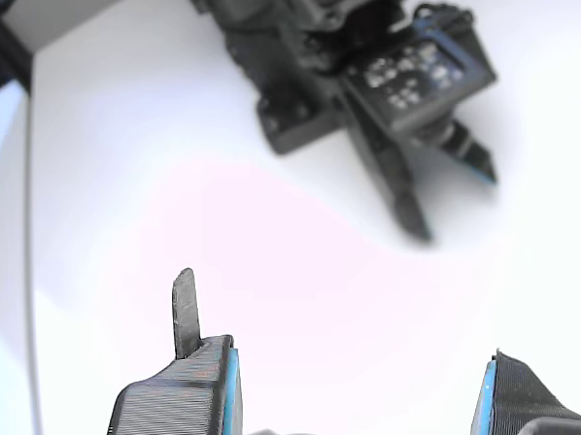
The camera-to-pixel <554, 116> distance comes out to 46.8cm.
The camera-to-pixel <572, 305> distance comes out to 38.9cm.
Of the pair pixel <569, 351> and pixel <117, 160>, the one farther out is pixel <117, 160>.
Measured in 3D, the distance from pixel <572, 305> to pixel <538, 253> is 4.5cm.
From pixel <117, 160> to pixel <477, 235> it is 33.8cm.
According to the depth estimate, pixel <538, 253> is 41.7cm from the camera.
